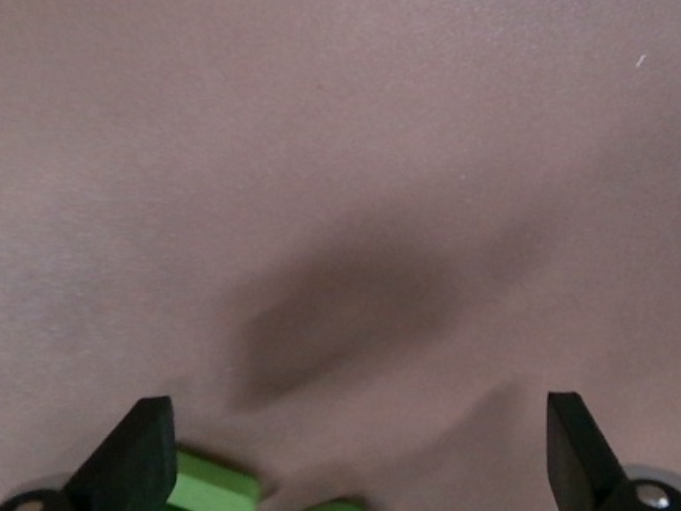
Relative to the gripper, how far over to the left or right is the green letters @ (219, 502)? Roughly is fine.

left: 0.04 m

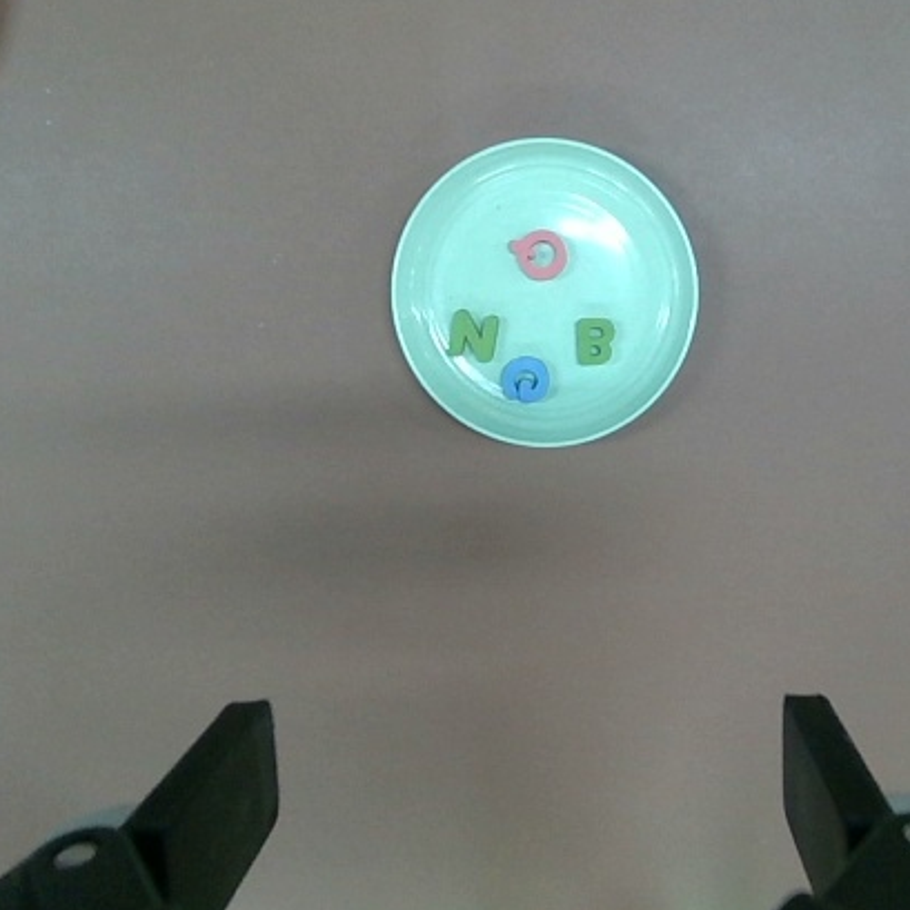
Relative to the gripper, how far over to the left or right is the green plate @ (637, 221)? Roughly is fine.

right: 0.05 m

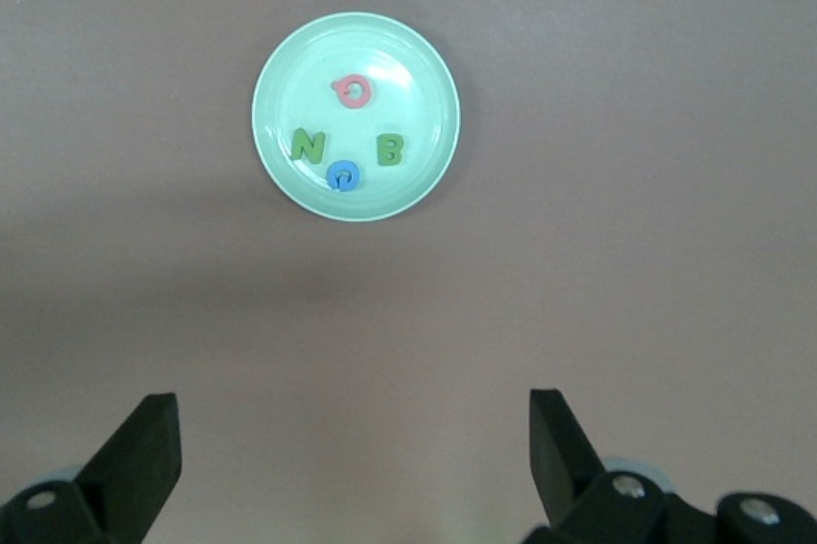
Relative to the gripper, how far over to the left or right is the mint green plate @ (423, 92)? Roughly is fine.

right: 0.04 m

